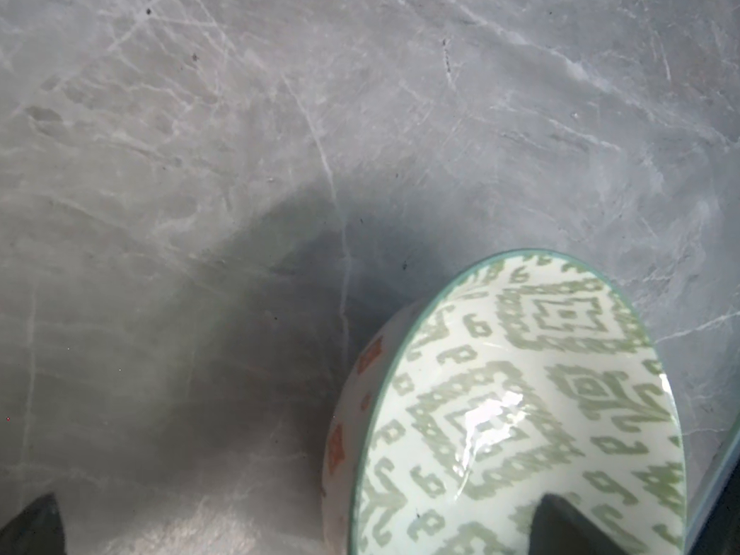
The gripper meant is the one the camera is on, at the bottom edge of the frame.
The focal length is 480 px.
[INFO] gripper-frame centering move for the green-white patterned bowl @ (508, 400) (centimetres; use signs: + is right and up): (7.6, -3.3)
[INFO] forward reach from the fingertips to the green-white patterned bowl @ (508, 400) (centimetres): 6.7
